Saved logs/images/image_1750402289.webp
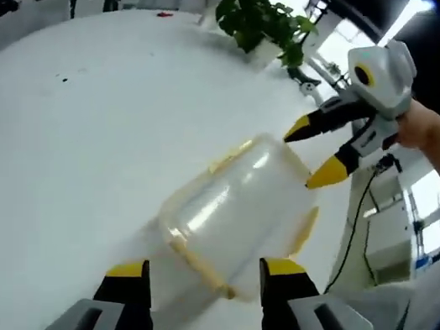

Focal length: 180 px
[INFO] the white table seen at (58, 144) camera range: 160 mm
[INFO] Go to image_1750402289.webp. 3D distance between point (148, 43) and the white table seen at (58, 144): 377 mm
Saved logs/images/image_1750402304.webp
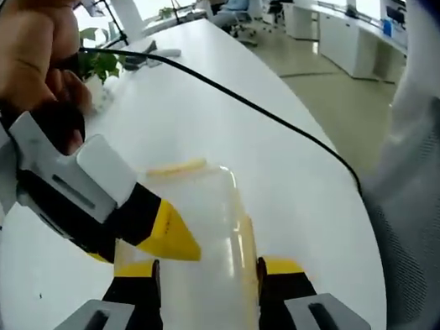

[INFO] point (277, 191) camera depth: 212 mm
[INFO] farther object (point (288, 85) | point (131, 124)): Point (288, 85)
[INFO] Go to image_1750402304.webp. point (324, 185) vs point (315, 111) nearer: Point (324, 185)
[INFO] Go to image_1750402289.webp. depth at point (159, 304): 129 mm
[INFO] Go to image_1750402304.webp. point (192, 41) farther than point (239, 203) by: 472 mm
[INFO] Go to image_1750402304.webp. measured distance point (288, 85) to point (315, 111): 482 mm
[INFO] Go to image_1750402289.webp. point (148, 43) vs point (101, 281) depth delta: 261 mm
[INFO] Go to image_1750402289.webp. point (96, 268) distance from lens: 121 mm
